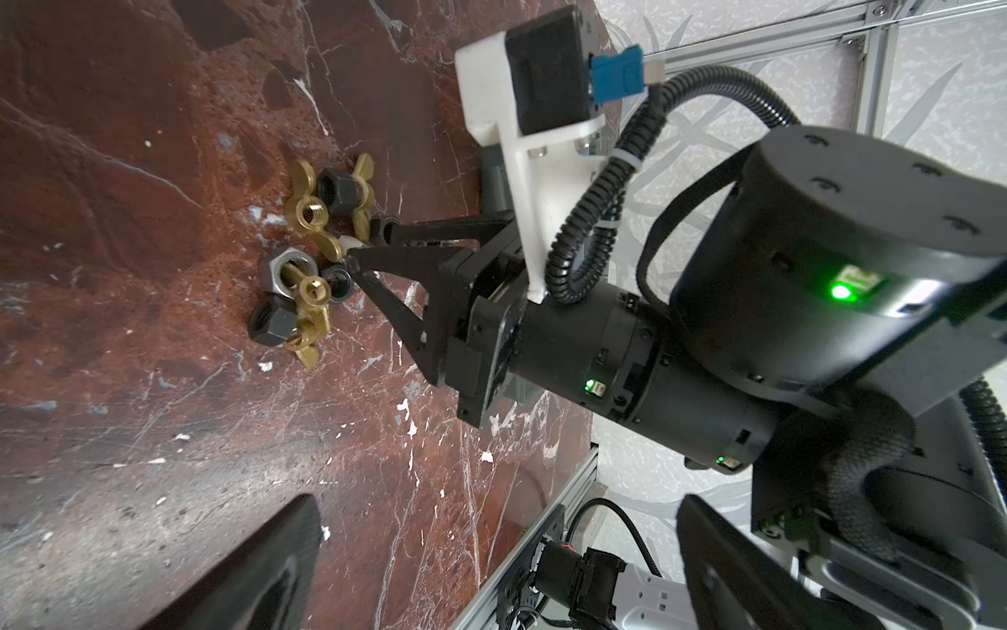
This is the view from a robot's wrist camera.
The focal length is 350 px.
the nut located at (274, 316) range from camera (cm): 16.7
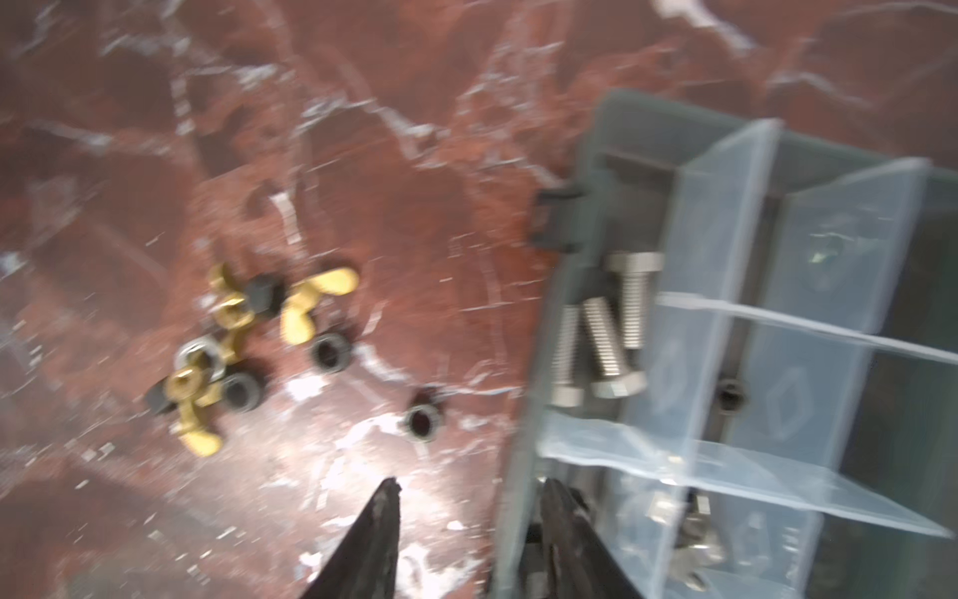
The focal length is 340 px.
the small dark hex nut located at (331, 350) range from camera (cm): 19.0
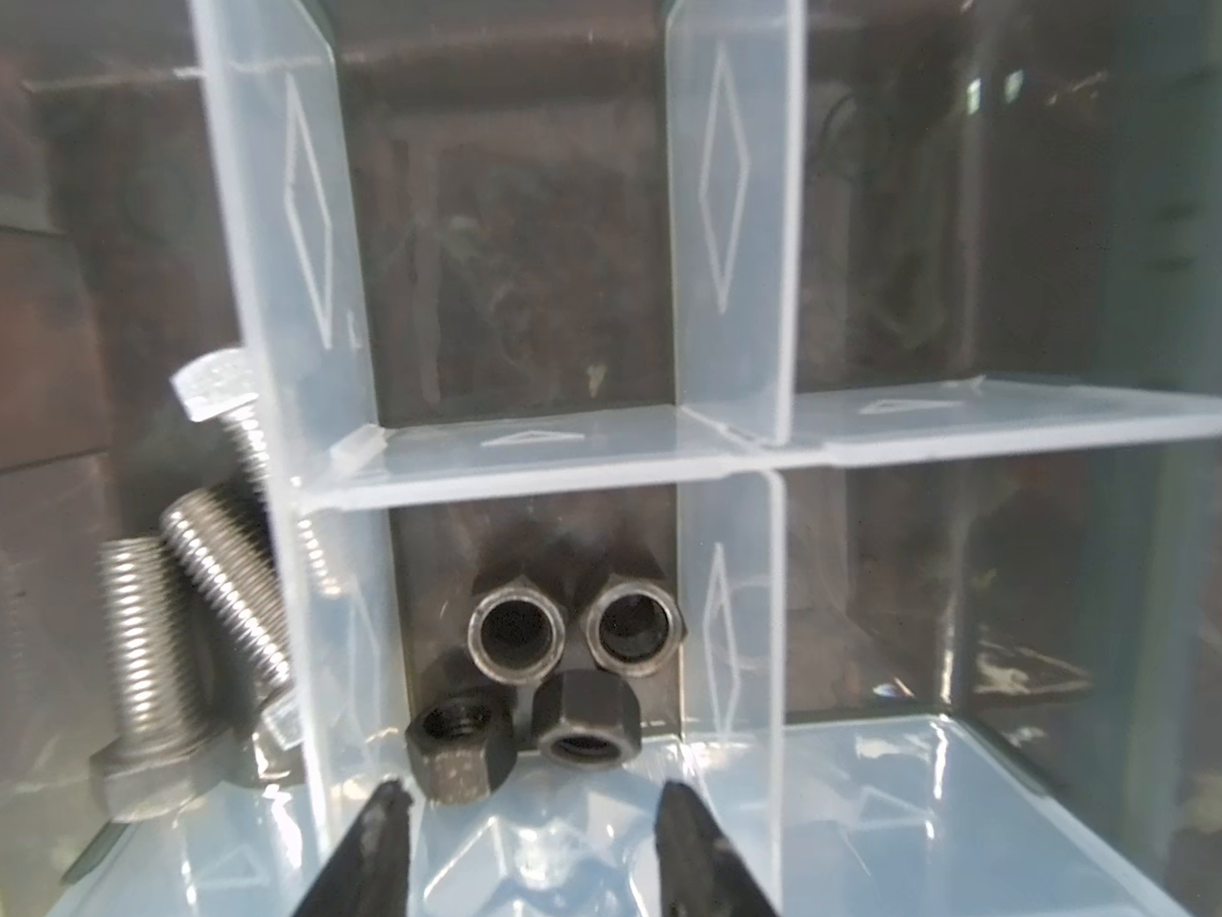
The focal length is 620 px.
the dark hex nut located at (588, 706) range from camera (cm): 12.7
